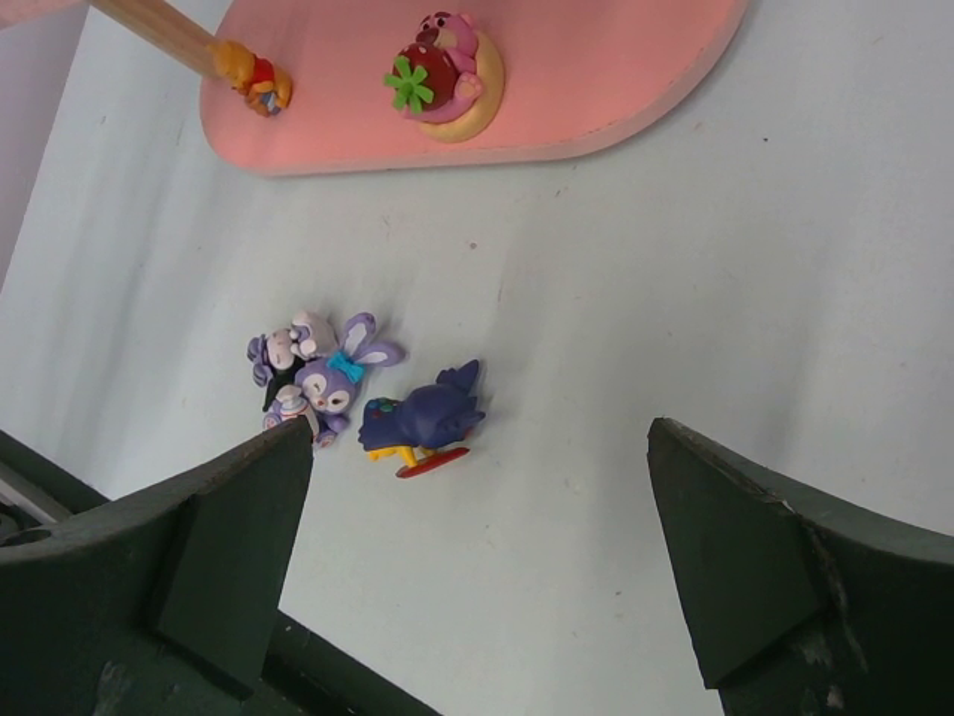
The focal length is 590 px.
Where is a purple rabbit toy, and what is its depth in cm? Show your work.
Location: (330, 381)
Edges: (313, 407), (379, 342)
Apparent size = √((379 - 313)² + (407 - 342)²) = 93 px
Physical size ≈ 5.3 cm
Depth = focal length × physical size / apparent size = 590 × 5.3 / 93 = 33.6 cm
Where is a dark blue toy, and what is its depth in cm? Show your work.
Location: (436, 418)
Edges: (366, 449), (476, 404)
Apparent size = √((476 - 366)² + (449 - 404)²) = 119 px
Physical size ≈ 6.1 cm
Depth = focal length × physical size / apparent size = 590 × 6.1 / 119 = 30.2 cm
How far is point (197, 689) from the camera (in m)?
0.091
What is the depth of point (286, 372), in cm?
36.1
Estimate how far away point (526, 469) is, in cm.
30.0
